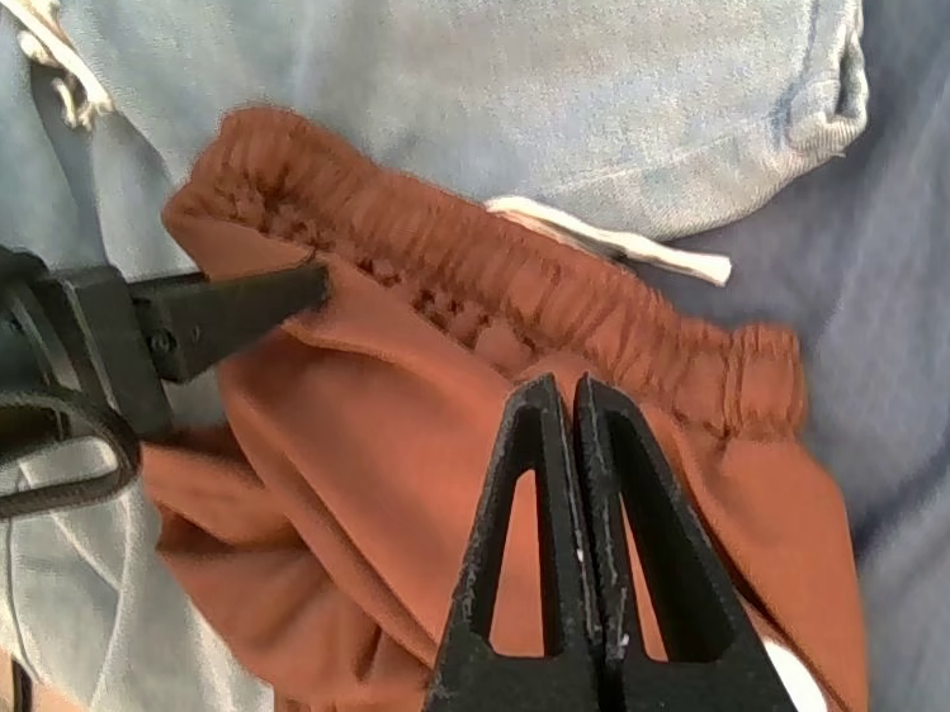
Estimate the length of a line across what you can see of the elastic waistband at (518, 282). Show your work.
Real size ≈ 23.2 cm
Endpoints: (209, 147), (805, 407)
Size in pixels = √((805 − 209)² + (407 − 147)²) = 650 px
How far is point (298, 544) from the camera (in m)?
0.34
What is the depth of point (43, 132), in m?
0.34
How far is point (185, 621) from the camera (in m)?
0.37
